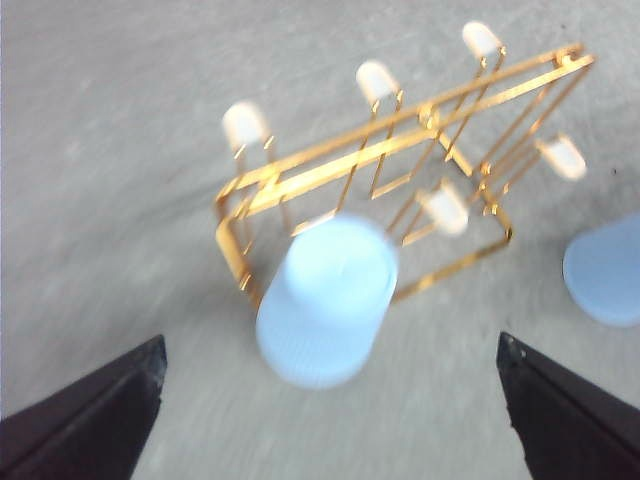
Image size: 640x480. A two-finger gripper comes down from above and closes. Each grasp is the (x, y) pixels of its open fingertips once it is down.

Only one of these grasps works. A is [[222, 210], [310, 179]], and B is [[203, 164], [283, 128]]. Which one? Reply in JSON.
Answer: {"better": "B", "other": "misses"}

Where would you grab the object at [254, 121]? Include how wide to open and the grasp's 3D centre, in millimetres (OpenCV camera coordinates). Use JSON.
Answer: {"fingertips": [[217, 160], [279, 143]], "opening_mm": 40, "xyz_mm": [-52, -55, 283]}

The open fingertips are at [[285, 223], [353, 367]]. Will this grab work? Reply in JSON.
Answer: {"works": true}

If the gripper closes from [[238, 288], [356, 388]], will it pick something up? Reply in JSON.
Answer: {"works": false, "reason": "slips"}

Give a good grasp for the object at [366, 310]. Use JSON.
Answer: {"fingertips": [[290, 227], [368, 358]]}

